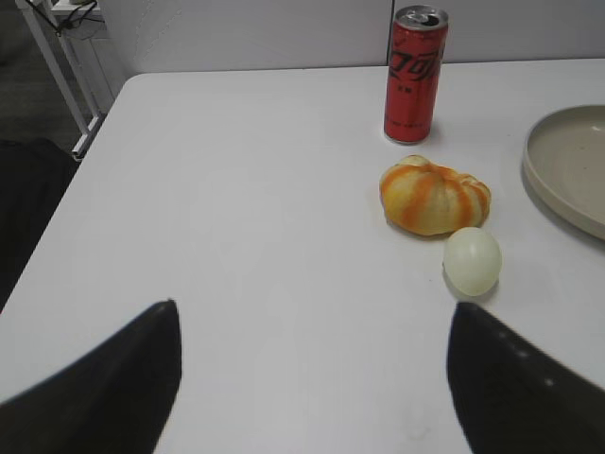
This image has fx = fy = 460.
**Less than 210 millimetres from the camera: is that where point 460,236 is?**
No

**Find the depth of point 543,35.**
657 millimetres

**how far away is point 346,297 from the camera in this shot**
416 millimetres

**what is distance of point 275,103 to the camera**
642 millimetres

